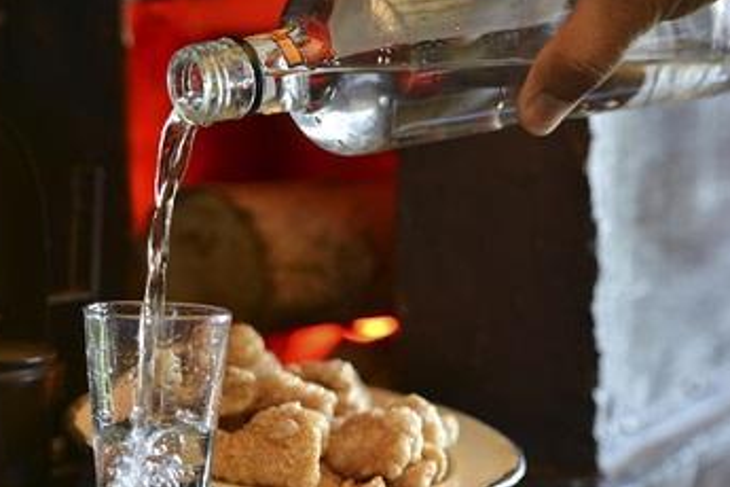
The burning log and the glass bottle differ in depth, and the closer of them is the glass bottle.
